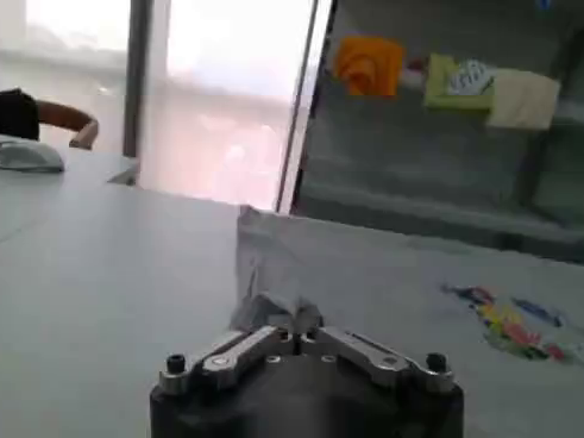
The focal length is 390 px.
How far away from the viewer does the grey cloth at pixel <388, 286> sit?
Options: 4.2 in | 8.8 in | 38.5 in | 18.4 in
18.4 in
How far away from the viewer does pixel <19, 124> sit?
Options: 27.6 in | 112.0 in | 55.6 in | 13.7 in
55.6 in
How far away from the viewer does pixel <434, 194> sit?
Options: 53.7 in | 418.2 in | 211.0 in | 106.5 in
53.7 in
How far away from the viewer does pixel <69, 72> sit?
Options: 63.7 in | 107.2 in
63.7 in
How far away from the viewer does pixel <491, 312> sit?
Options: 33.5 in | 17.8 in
17.8 in
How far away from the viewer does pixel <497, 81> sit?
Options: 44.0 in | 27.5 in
44.0 in
